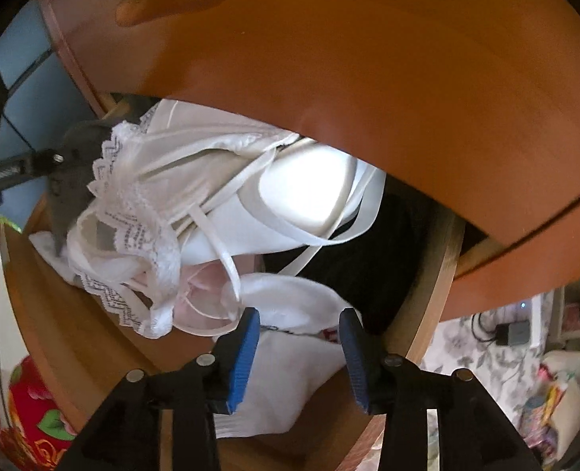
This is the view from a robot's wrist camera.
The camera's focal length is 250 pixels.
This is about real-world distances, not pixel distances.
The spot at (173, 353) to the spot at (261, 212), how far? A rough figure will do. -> 6 inches.
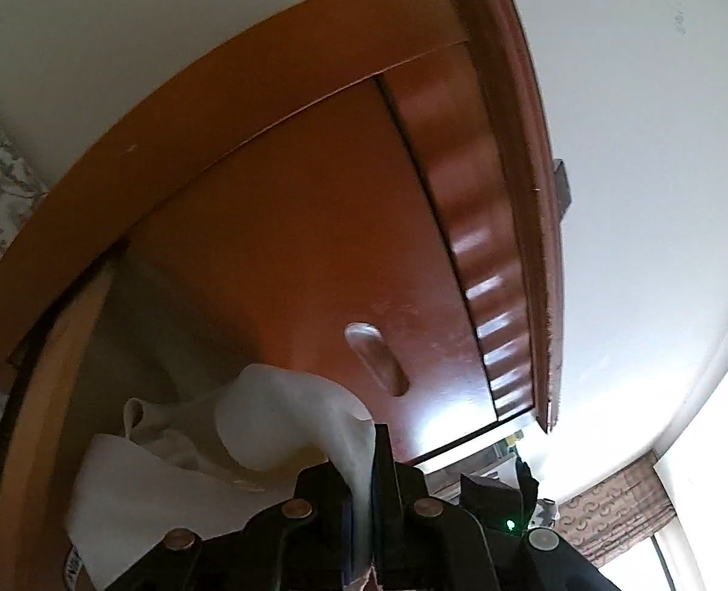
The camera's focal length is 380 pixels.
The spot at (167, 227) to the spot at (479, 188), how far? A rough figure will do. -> 7 inches.
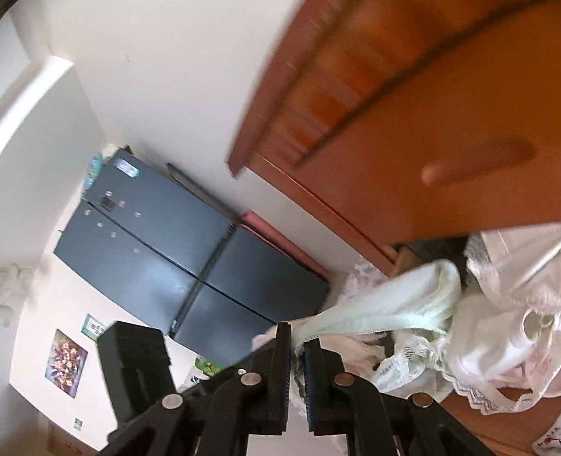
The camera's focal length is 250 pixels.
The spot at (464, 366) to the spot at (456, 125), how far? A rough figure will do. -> 7 inches.
